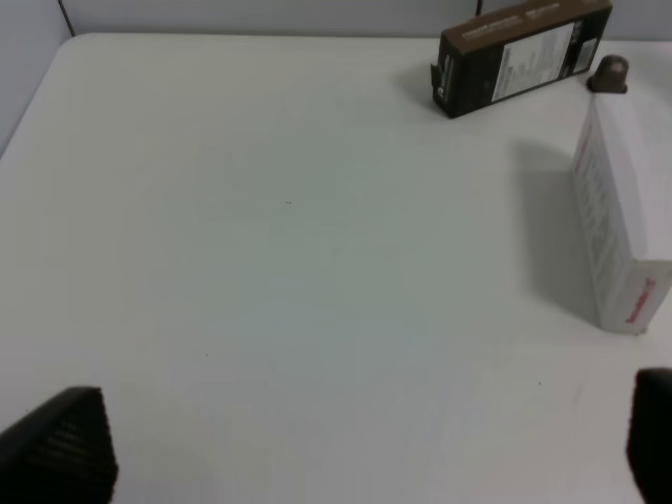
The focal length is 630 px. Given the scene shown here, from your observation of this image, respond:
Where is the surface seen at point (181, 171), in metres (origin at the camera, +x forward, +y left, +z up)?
(0.510, 0.128, 0.068)

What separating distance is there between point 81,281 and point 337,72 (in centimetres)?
29.8

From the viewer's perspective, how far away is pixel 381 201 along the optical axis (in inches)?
19.33

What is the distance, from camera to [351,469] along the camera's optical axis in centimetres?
36.0

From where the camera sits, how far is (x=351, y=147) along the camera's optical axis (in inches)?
20.86

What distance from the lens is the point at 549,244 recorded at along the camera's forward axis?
46.5cm

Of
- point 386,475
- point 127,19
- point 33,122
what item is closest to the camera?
point 386,475

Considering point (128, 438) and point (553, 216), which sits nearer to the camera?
point (128, 438)

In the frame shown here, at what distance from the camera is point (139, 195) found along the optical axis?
49.3 cm

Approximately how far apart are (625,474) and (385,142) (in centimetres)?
30.4

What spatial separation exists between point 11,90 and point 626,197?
0.488m

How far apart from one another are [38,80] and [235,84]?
0.586 ft

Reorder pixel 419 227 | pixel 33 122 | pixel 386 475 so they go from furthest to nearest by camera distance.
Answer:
1. pixel 33 122
2. pixel 419 227
3. pixel 386 475

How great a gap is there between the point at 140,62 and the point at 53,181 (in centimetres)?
16.2

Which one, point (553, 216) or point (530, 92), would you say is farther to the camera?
point (530, 92)

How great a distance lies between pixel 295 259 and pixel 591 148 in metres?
0.225

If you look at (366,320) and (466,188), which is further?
(466,188)

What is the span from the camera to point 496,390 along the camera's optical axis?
0.391 m

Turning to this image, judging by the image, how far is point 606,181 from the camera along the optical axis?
42.1 centimetres

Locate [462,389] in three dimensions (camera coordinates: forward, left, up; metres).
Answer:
(0.392, -0.074, -0.081)

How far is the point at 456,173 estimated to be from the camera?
511 mm

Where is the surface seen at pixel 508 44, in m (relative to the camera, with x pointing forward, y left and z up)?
(0.511, -0.133, 0.168)

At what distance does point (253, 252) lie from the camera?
459 millimetres
